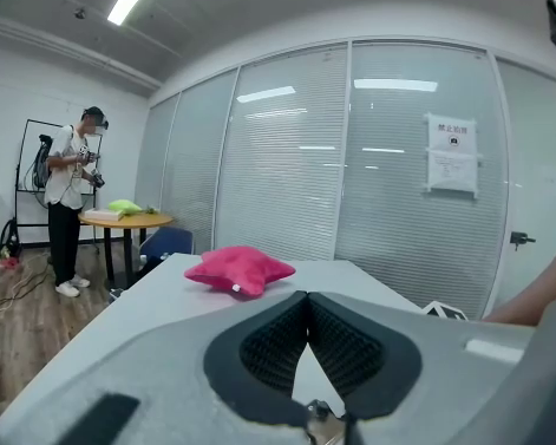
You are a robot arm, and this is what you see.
What's the camera depth reading for the point at <399, 242>? In centimetres, please. -> 92.6
Which of the point at <247, 92> and the point at <440, 181> is at the front, depth-wise? -> point at <440, 181>
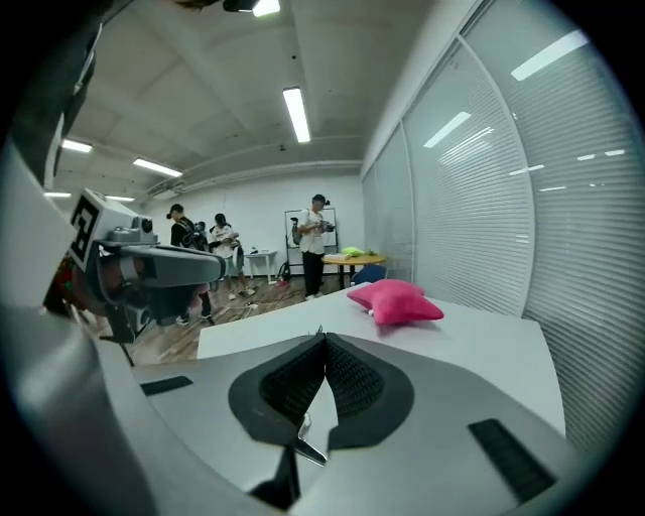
What's the camera depth reading for the point at <346, 226>? In centimetres, please. -> 354.8
Which of the point at <232, 225> and the point at <401, 214> is at the front, depth-wise? -> point at <401, 214>
